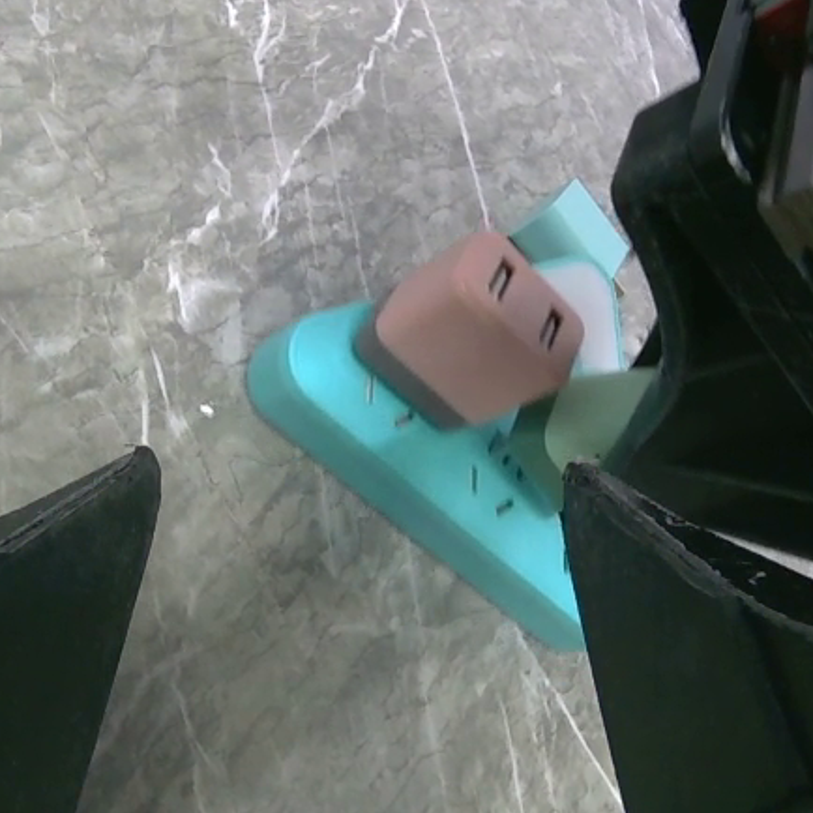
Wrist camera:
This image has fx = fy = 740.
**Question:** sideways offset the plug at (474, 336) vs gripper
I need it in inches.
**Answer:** From here, 1.0 inches right.

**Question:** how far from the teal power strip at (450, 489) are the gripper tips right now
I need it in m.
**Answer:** 0.065 meters from the fingertips.

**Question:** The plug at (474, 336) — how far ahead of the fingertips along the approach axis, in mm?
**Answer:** Still 40 millimeters.

